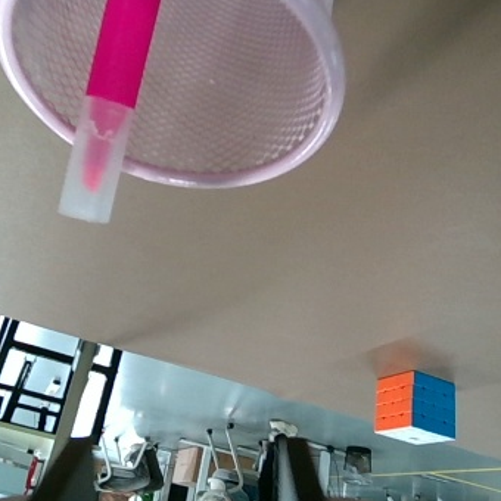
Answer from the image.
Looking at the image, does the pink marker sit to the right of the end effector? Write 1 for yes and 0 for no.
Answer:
0
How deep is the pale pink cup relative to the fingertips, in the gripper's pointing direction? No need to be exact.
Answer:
39 millimetres
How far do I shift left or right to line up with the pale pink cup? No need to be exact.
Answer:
left by 6 millimetres
